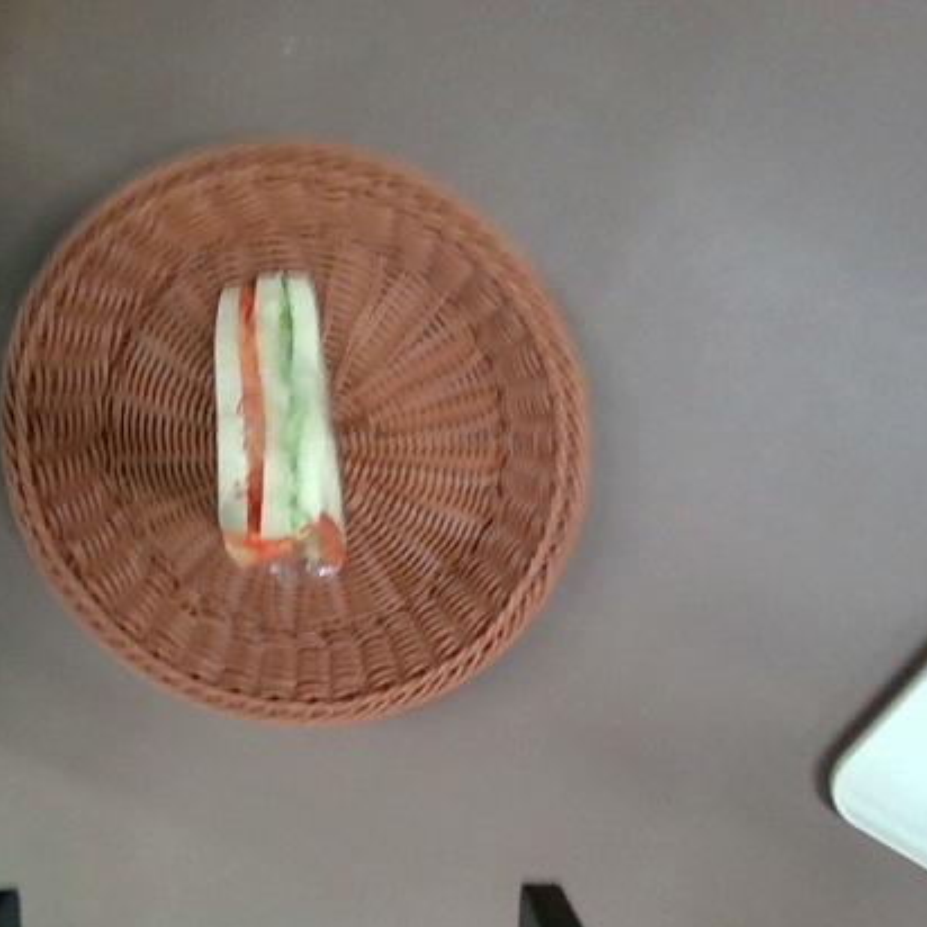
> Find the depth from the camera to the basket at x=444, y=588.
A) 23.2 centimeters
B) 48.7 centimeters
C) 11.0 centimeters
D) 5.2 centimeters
B
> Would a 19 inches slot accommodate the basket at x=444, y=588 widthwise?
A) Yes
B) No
A
